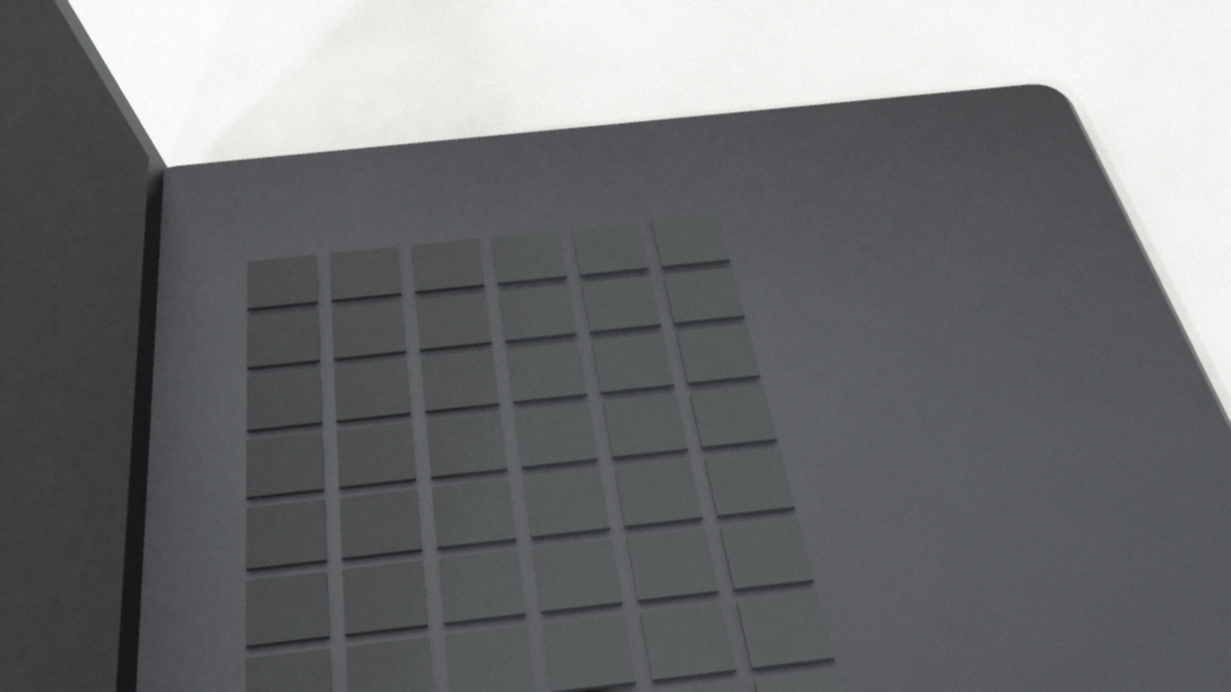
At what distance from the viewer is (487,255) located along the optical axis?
0.449m

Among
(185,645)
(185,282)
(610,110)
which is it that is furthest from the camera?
(610,110)

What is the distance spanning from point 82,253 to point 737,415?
141mm

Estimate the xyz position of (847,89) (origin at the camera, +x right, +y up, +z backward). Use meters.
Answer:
(0.062, 0.068, -0.511)

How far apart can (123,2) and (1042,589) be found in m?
0.316

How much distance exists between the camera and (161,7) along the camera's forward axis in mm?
544

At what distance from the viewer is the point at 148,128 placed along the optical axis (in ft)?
1.654

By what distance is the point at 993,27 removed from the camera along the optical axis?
530 mm

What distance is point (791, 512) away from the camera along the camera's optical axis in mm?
391

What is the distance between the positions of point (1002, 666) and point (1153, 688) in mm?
28

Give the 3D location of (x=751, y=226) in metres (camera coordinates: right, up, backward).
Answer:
(0.032, 0.028, -0.454)

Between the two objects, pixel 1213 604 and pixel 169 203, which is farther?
pixel 169 203

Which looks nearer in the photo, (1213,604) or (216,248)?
(1213,604)

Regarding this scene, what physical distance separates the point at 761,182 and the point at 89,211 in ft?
0.518

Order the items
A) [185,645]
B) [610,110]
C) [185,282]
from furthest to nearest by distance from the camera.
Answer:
1. [610,110]
2. [185,282]
3. [185,645]

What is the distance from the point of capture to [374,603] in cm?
37.5

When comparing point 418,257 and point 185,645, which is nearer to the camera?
point 185,645

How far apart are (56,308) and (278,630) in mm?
77

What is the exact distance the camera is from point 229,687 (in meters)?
0.363

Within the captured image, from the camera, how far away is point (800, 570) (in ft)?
1.244

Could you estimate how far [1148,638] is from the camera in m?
0.367

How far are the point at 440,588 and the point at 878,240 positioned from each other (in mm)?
140

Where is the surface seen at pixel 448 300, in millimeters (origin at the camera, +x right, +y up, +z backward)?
(-38, 10, -436)
